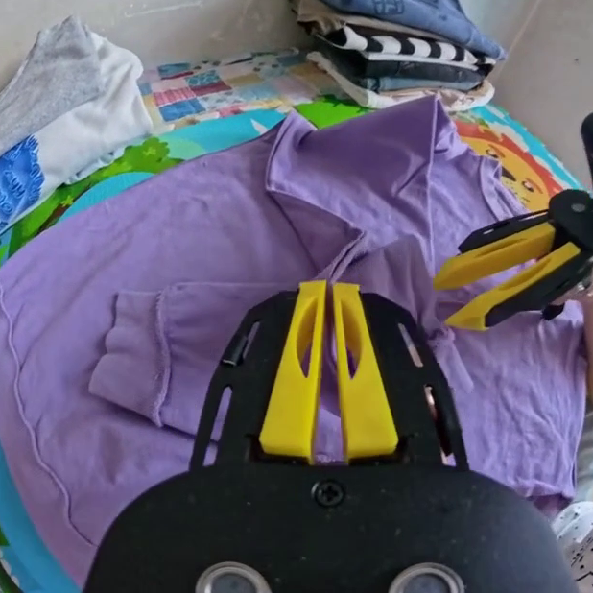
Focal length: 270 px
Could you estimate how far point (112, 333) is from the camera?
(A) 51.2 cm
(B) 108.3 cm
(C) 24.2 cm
C
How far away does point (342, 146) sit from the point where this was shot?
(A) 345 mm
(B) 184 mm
A
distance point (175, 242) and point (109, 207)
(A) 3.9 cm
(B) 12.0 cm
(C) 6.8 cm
B
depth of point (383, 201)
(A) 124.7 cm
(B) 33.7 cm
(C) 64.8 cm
B
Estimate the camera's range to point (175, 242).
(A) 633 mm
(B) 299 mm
B
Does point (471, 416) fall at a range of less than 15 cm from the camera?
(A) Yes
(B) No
B
